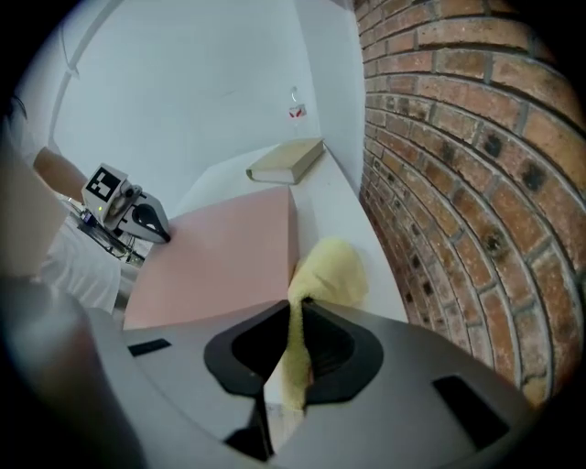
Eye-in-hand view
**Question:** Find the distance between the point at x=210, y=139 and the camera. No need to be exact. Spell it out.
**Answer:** fifty-six centimetres

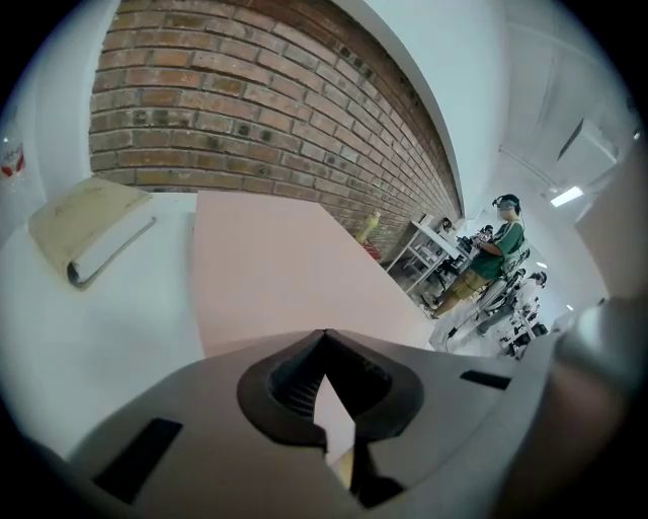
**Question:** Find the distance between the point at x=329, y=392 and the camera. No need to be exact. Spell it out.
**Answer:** ten centimetres

